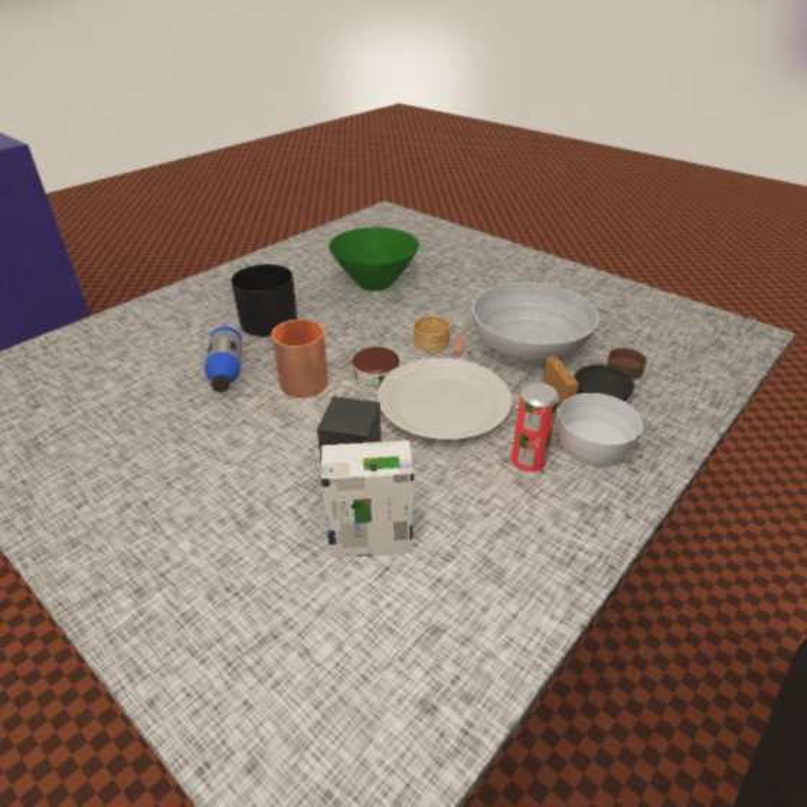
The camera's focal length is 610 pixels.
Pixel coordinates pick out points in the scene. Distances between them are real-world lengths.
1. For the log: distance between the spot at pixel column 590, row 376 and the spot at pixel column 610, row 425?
About 5.1 inches
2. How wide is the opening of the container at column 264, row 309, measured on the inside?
About 4.6 inches
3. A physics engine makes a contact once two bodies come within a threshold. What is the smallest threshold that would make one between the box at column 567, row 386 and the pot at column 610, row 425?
About 0.9 inches
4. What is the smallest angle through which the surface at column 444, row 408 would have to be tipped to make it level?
About 0°
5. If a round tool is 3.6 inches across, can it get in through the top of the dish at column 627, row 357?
No
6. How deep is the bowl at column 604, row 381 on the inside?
About 0.9 inches
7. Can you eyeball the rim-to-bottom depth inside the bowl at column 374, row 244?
About 3.5 inches
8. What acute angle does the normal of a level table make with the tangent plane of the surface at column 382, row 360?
About 89°
